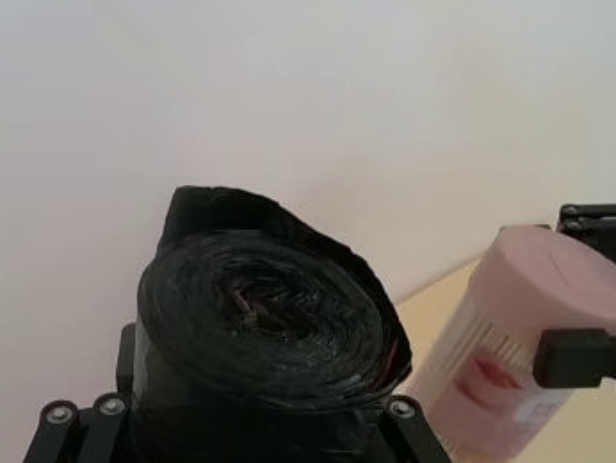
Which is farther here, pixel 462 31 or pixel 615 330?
pixel 462 31

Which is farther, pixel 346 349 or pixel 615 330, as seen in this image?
pixel 615 330

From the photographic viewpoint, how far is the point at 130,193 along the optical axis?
0.32m

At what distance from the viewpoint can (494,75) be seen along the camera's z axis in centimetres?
50.7

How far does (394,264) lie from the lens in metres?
0.51

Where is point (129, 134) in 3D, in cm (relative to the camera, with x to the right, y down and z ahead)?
(-8.0, -4.3, 30.8)

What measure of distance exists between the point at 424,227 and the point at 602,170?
0.921 ft

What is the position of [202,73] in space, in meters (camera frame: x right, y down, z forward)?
(-0.050, -0.074, 0.332)

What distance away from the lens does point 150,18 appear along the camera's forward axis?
0.30 metres

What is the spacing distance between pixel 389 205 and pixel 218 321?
1.209 ft

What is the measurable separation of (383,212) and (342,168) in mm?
61

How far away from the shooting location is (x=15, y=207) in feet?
0.89

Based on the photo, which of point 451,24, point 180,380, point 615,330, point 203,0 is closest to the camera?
point 180,380

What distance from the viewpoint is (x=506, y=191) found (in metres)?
0.59

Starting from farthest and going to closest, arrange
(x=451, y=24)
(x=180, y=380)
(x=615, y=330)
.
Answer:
(x=451, y=24) → (x=615, y=330) → (x=180, y=380)

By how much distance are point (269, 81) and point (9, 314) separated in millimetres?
175

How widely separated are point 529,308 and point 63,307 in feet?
0.64

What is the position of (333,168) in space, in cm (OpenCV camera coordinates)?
(1.4, -3.7, 42.8)

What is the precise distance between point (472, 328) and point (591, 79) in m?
0.45

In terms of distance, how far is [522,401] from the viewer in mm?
237

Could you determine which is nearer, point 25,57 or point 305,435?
point 305,435

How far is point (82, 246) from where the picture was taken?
0.30 m

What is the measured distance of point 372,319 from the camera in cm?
13.3
